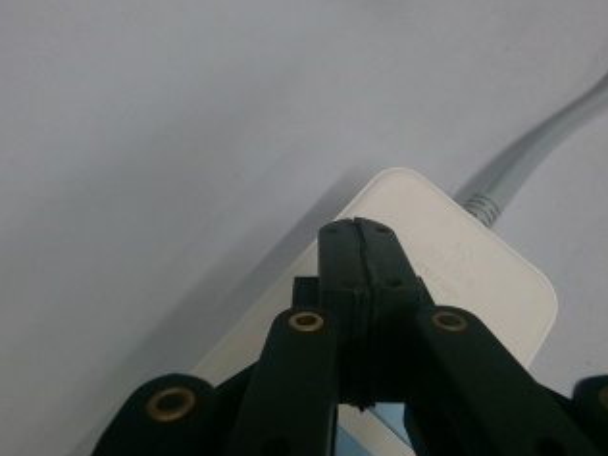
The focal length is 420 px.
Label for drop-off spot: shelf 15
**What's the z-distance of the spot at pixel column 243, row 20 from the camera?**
In camera coordinates, the spot at pixel column 243, row 20 has a depth of 7.3 in.

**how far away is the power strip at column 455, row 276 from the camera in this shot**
In camera coordinates, the power strip at column 455, row 276 has a depth of 4.9 in.

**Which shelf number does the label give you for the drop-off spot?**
The label gives shelf 15.

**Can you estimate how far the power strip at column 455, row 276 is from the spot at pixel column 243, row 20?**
Measured in 3D, the distance from the spot at pixel column 243, row 20 to the power strip at column 455, row 276 is 5.6 in.

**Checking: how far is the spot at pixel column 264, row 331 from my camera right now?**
Seen from the camera, the spot at pixel column 264, row 331 lies at a depth of 4.4 in.

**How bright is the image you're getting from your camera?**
It's rather dim, with soft shadows and a dark gripper.

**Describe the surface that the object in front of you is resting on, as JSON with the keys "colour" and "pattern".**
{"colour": "light grey", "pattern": "plain"}

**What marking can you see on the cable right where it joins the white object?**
Small ridges or slits

